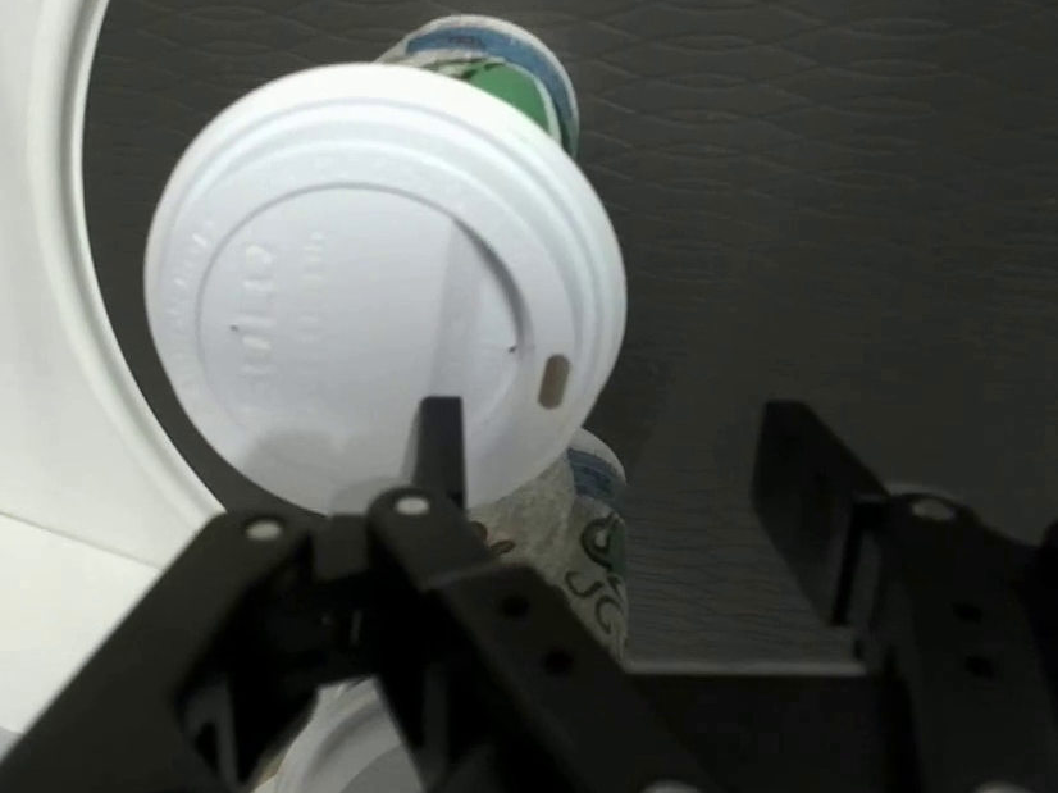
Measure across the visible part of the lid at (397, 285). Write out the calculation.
Actual size ≈ 8.8 cm
Endpoints: (145, 297), (624, 275)
Apparent size = √((624 − 145)² + (297 − 275)²) = 480 px
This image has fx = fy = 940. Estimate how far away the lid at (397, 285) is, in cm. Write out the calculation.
Distance = focal length × actual size ÷ apparent size = 940 × 8.8 ÷ 480 = 17.2 cm
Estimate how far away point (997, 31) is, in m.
0.22
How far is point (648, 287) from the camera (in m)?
0.29
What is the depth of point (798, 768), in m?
0.08
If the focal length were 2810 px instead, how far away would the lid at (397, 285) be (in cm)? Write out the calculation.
Distance = focal length × actual size ÷ apparent size = 2810 × 8.8 ÷ 480 = 51.5 cm
